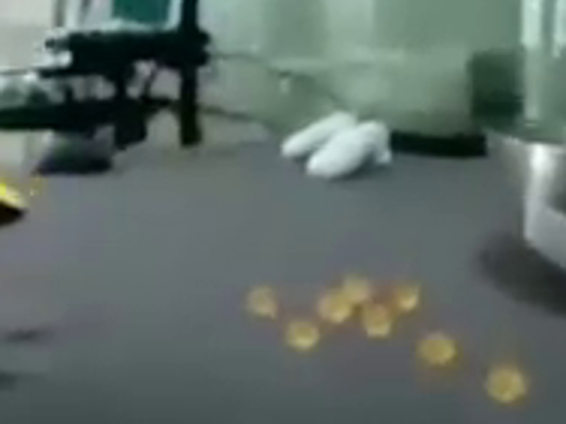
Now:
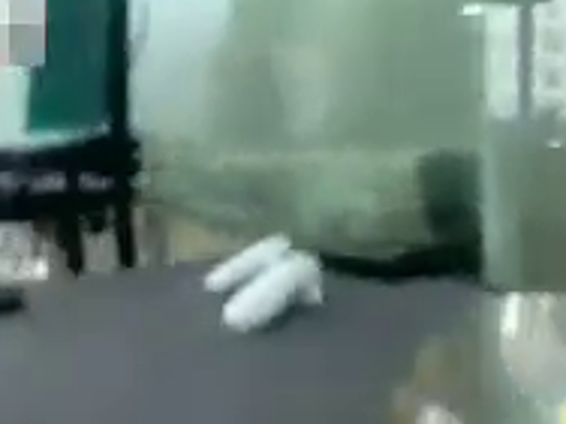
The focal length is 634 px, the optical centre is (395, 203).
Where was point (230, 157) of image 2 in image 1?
[283, 61]
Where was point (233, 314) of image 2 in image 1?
[317, 164]
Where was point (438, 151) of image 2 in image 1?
[488, 47]
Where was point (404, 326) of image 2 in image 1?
[460, 185]
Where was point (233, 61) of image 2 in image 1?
out of view
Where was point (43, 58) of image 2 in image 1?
out of view
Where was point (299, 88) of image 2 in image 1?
out of view
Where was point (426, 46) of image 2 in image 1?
out of view
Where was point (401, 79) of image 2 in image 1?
out of view
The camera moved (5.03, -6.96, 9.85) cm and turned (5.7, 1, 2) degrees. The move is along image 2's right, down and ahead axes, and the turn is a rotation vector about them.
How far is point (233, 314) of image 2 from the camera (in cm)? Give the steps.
Match in image 1: (317, 164)
Lens distortion: too large to triangulate
Depth ~ 56.0 cm
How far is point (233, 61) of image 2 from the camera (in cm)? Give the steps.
Match in image 1: out of view, so can't triangulate
Depth ~ 122.5 cm
